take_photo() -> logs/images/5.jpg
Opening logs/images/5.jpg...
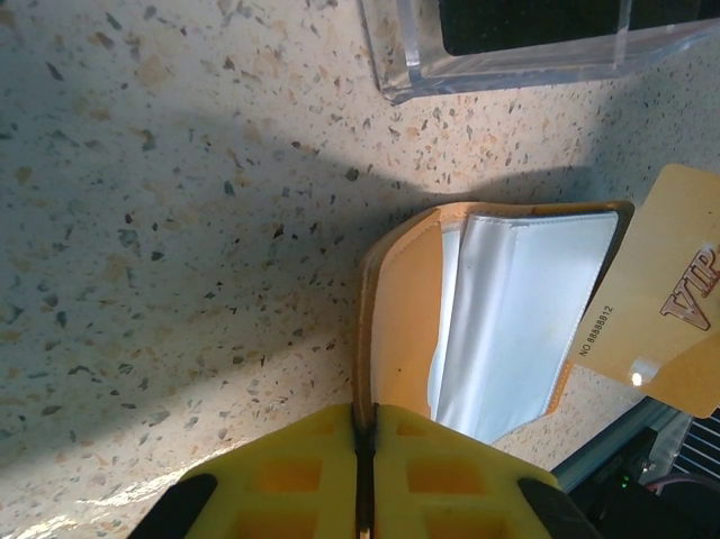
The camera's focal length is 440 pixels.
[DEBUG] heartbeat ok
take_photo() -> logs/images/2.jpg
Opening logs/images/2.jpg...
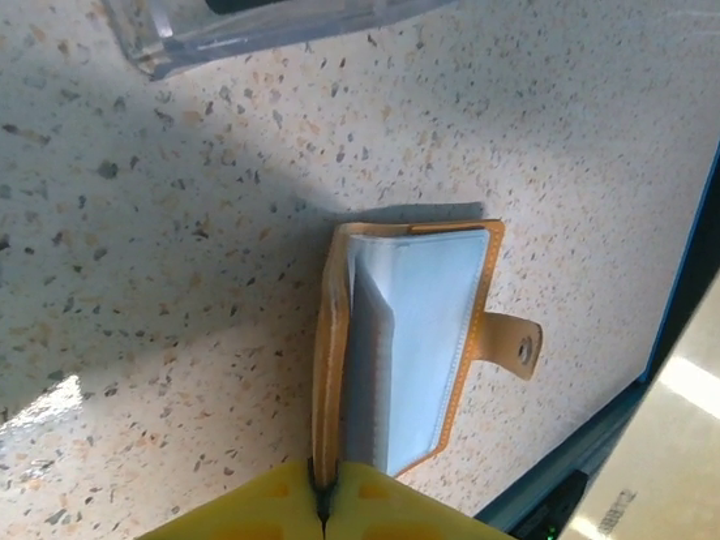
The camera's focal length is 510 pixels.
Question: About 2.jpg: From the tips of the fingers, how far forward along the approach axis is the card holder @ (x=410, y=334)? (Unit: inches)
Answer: approx. 3.3 inches

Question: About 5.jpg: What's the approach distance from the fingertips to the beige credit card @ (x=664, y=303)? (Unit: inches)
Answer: approx. 2.7 inches

